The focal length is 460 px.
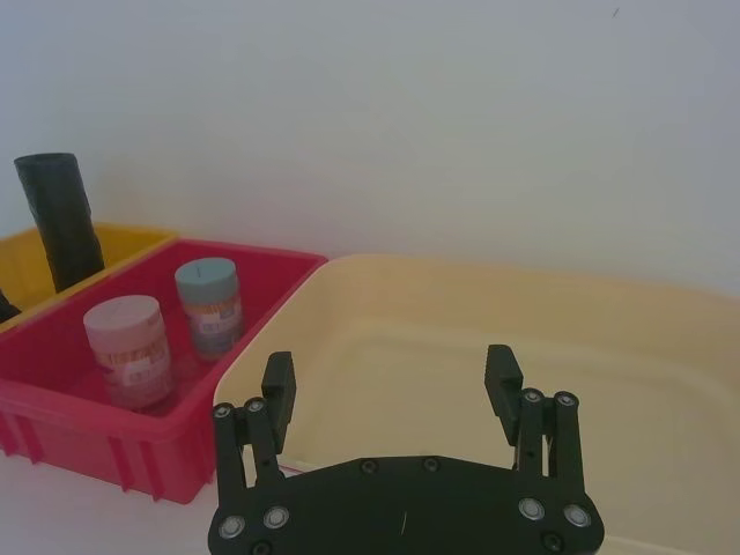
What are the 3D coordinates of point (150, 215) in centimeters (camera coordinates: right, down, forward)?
(-25.5, -7.2, 52.2)

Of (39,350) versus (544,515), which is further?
(39,350)

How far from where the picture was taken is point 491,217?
1.350 feet

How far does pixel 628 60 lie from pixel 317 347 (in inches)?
12.97

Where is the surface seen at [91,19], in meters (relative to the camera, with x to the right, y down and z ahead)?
(-0.273, -0.252, 0.438)

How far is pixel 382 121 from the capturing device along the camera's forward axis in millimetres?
406

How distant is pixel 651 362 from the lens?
1.214 feet

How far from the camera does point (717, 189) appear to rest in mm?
349

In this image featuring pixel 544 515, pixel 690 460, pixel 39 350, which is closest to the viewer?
pixel 544 515

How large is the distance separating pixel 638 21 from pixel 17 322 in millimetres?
499

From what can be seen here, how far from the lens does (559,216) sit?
393mm

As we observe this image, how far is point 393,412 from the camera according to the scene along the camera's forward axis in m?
0.344

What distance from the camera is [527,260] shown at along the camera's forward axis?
1.366ft

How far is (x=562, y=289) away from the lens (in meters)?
0.378

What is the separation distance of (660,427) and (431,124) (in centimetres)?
29.3

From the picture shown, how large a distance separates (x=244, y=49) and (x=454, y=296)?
0.972 ft

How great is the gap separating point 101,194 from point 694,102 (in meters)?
0.590

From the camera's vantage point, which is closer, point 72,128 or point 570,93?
point 570,93

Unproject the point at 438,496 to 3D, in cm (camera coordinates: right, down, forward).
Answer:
(1.6, 5.2, 10.6)

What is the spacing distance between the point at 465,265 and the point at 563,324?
0.097 m

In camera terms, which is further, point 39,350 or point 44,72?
point 44,72

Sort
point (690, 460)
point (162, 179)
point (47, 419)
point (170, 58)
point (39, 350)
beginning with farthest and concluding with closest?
1. point (162, 179)
2. point (170, 58)
3. point (39, 350)
4. point (690, 460)
5. point (47, 419)

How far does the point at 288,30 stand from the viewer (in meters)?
0.395
